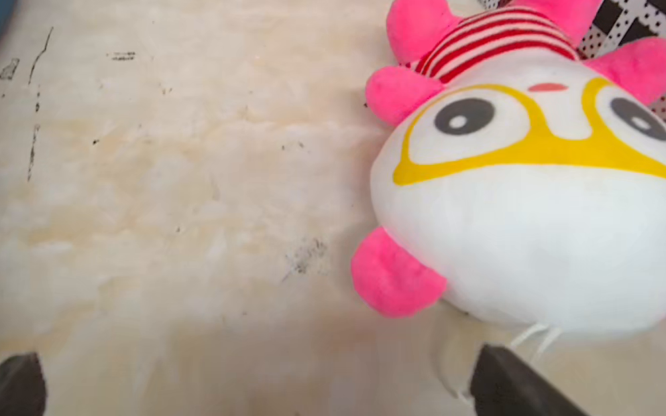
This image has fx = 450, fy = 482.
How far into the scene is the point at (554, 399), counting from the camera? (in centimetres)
approx. 9.2 cm
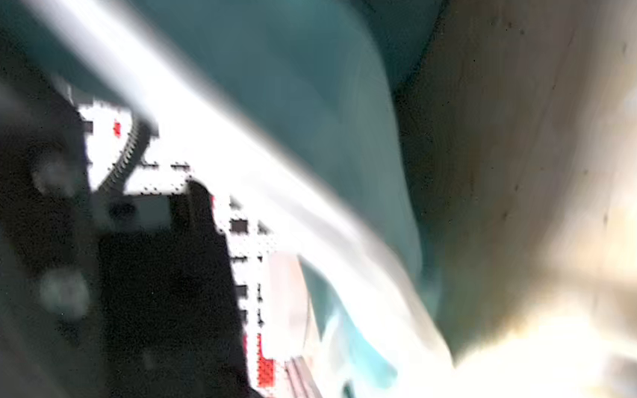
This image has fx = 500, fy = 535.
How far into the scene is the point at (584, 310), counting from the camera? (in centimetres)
approx. 10.5 cm
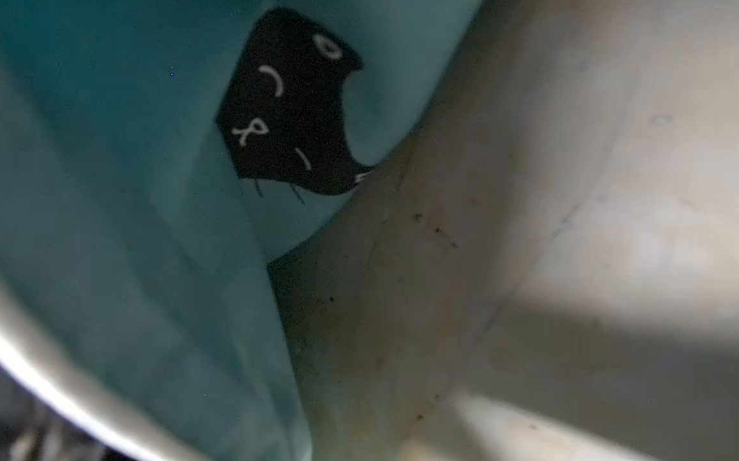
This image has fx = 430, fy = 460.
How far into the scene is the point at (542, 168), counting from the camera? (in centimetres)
approx. 10.5 cm
